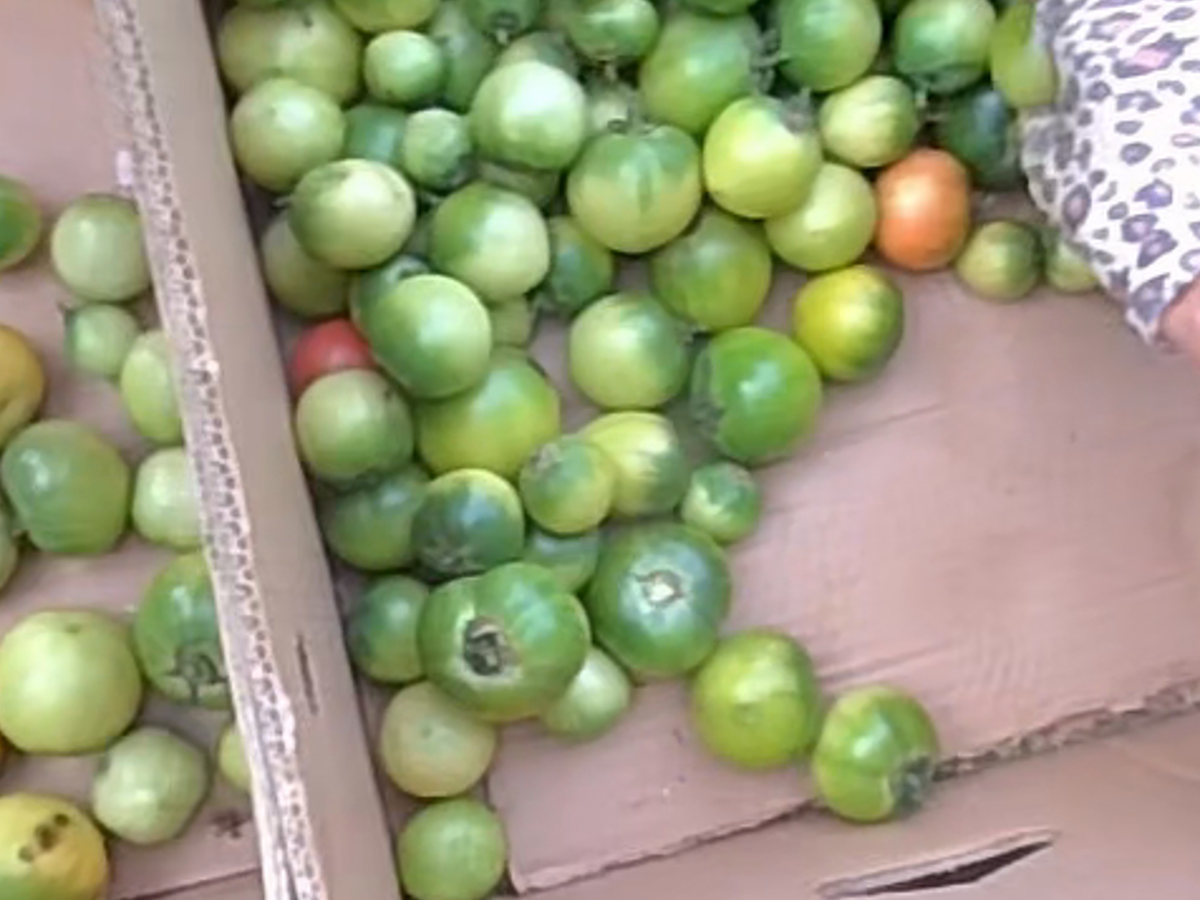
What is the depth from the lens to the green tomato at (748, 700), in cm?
48.7
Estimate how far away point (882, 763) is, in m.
0.469
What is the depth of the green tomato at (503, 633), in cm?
45.4
